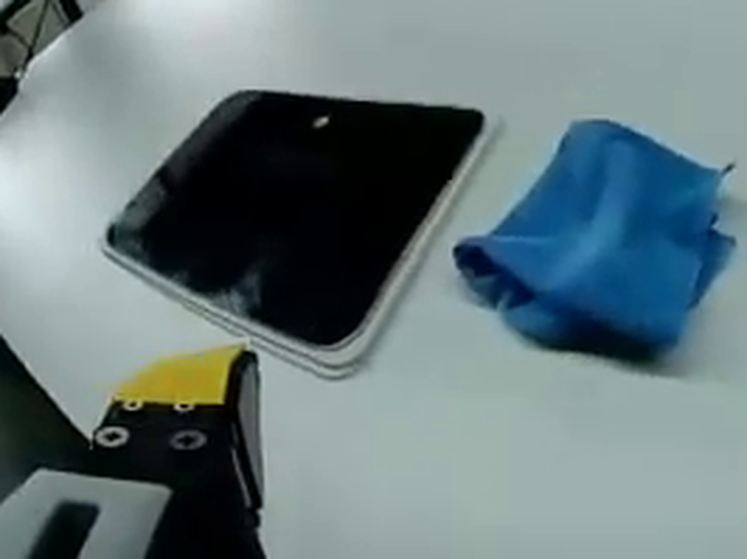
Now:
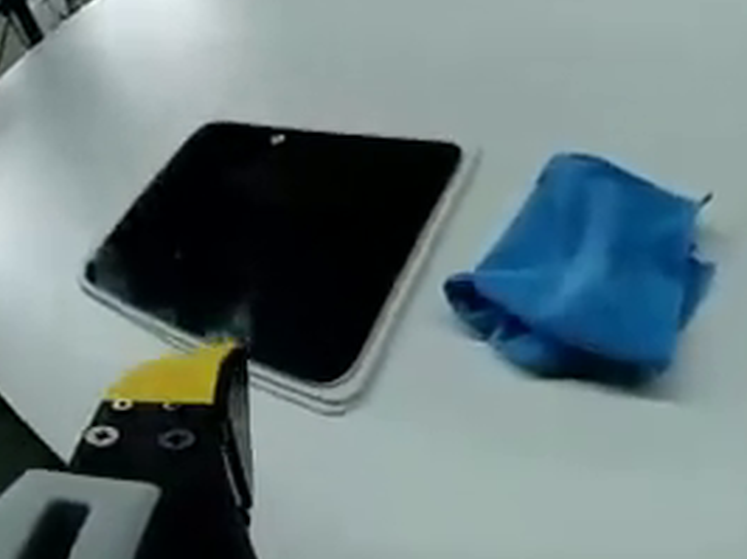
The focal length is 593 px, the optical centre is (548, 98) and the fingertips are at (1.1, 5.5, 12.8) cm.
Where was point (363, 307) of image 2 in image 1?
[372, 271]
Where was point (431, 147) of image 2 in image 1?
[453, 114]
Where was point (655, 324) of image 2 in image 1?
[668, 297]
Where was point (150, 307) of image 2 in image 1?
[165, 270]
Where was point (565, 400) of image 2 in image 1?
[572, 372]
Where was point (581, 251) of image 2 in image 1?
[595, 220]
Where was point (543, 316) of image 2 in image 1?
[552, 284]
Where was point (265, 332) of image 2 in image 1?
[273, 295]
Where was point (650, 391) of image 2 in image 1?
[660, 367]
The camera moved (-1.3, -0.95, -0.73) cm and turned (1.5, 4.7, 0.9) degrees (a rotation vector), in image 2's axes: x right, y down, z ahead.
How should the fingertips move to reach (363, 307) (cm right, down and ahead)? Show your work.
Same point in image 1: (372, 271)
Lens distortion: too large to triangulate
Estimated depth ≈ 24.6 cm
Right of the camera ≈ -8.4 cm
Down from the camera ≈ 9.4 cm
From the fingertips = (right, down, depth) - fingertips = (-8.4, 9.4, 24.6) - (1.1, 5.5, 12.8) = (-9.5, 3.9, 11.8) cm
Between the fingers? no
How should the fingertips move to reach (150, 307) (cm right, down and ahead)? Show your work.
Same point in image 1: (165, 270)
Lens distortion: too large to triangulate
Estimated depth ≈ 25.4 cm
Right of the camera ≈ -21.7 cm
Down from the camera ≈ 11.4 cm
From the fingertips = (right, down, depth) - fingertips = (-21.7, 11.4, 25.4) - (1.1, 5.5, 12.8) = (-22.8, 5.9, 12.6) cm
Between the fingers? no
